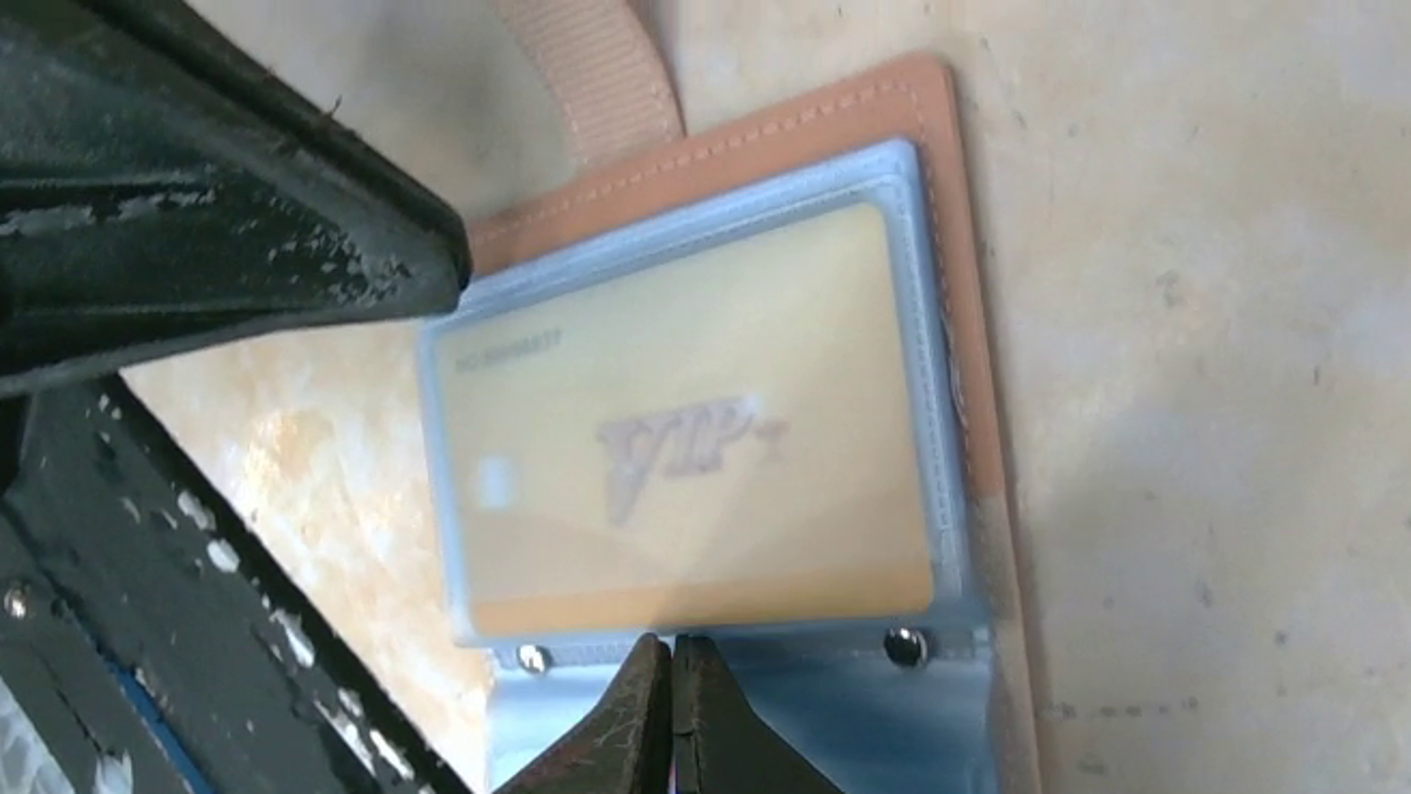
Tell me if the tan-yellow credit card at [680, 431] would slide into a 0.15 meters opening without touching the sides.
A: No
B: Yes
B
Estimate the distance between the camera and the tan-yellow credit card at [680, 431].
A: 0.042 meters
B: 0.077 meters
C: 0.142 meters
C
